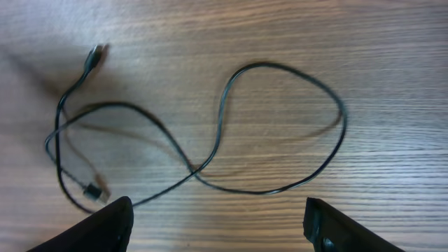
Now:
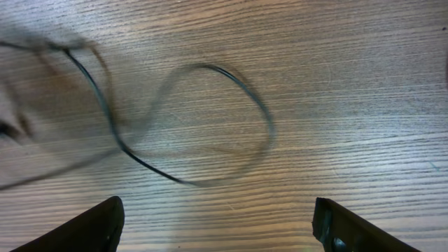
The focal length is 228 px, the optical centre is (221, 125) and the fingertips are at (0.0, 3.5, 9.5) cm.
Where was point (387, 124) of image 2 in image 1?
[414, 137]
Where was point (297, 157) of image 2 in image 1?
[318, 163]
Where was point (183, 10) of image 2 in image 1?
[219, 8]
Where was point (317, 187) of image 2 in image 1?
[335, 195]
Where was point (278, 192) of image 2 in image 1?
[295, 197]
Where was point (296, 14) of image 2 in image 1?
[333, 19]
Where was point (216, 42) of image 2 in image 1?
[249, 42]
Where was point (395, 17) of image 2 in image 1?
[434, 28]
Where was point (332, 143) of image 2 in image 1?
[355, 152]
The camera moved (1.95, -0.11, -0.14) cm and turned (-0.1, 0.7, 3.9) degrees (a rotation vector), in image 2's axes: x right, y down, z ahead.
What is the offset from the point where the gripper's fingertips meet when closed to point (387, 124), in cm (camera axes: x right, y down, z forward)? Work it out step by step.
Same point in image 1: (414, 137)
Lens distortion: small
Without the rotation = (414, 137) rotated by (0.1, -0.7, -3.9) degrees = (410, 124)
Shift in x = 410 - 387 = 23 px
Pixels from centre = 410 - 221 = 189 px
Depth = (focal length * move right - pixels from centre * move ahead) / shift = (228 * 1.95 - 189 * (-0.14)) / 23 = (444.6 - (-26.46)) / 23 = 471.06 / 23 = 20.5 cm
Right of the camera ~ 15.1 cm
Down from the camera ~ 0.0 cm
From the fingertips = (right, down, depth) - fingertips = (15.1, 0.0, 20.5) - (0.0, 3.5, 9.5) = (15.1, -3.5, 11.0) cm
Would the fingertips close on that exact spot? no
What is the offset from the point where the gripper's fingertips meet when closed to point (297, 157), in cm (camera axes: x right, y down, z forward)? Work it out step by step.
Same point in image 1: (318, 163)
Lens distortion: small
Without the rotation = (318, 163) rotated by (0.1, -0.7, -3.9) degrees = (317, 156)
Shift in x = 317 - 297 = 20 px
Pixels from centre = 317 - 221 = 96 px
Depth = (focal length * move right - pixels from centre * move ahead) / shift = (228 * 1.95 - 96 * (-0.14)) / 20 = (444.6 - (-13.44)) / 20 = 458.04 / 20 = 22.9 cm
Right of the camera = (x - centre x) * depth / focal length = (297 - 221) * 22.9 / 228 = 7.6 cm
Down from the camera = (y - centre y) * depth / focal length = (157 - 125) * 22.9 / 228 = 3.2 cm
From the fingertips = (right, down, depth) - fingertips = (7.6, 3.2, 22.9) - (0.0, 3.5, 9.5) = (7.6, -0.3, 13.4) cm
Would the fingertips close on that exact spot? no
